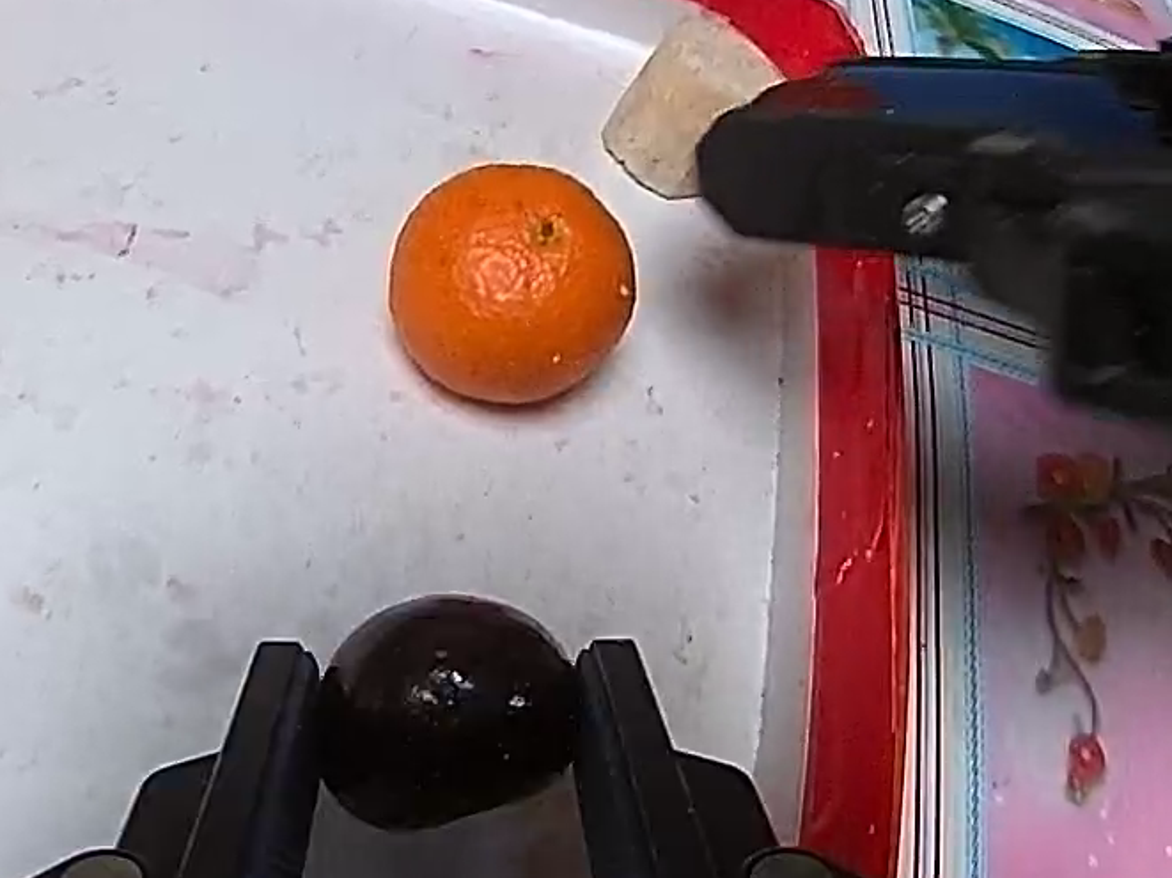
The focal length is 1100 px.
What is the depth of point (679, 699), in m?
0.150
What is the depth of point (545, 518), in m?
0.163
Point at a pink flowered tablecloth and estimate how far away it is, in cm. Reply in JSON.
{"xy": [1116, 648], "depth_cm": 17.1}
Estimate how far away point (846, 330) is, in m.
0.178
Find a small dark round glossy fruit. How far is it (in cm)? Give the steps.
Pixel: (447, 715)
Edges: (448, 596), (448, 823)
Span in pixels = 823 - 596 = 227 px
Actual span: about 2.5 cm
Depth = focal length * actual span / span in pixels = 1100 * 2.5 / 227 = 12.1 cm
